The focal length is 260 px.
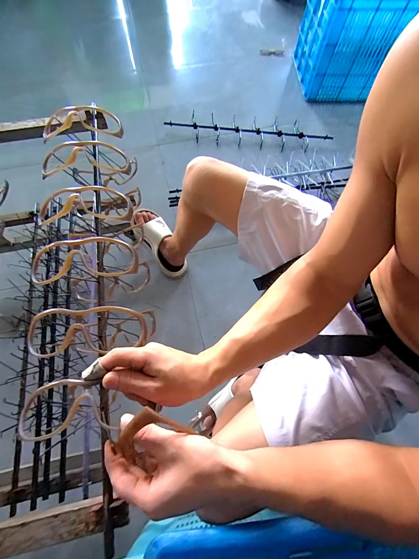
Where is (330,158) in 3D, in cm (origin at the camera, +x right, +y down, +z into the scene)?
(50.1, -50.1, 108.5)

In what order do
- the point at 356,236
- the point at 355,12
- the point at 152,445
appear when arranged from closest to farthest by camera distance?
the point at 152,445, the point at 356,236, the point at 355,12

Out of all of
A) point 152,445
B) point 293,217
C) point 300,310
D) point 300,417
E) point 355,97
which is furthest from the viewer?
point 355,97

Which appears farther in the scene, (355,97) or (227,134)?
(355,97)

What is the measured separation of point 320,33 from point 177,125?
2.434 feet

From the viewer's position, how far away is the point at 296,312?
33.4 cm

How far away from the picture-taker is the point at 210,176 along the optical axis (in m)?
0.48

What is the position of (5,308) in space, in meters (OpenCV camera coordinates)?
(-0.456, 0.063, 0.578)

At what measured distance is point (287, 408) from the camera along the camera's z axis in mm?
401

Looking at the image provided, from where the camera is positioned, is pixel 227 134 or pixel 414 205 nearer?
pixel 414 205

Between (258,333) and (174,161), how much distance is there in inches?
38.40

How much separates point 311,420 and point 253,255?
0.31 metres

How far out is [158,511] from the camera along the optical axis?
23.0 centimetres

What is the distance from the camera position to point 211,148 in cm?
111.3

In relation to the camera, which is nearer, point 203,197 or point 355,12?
point 203,197

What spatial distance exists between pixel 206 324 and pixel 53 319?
0.42 metres

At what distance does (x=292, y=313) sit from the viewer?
0.33 metres

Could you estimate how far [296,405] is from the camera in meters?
0.39

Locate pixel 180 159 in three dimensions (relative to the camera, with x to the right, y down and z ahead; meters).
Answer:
(-0.125, -0.508, 1.103)

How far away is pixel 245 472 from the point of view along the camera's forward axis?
0.820ft

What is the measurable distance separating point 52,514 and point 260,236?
490 mm

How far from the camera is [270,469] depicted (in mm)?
261

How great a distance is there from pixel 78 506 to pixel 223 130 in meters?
1.23
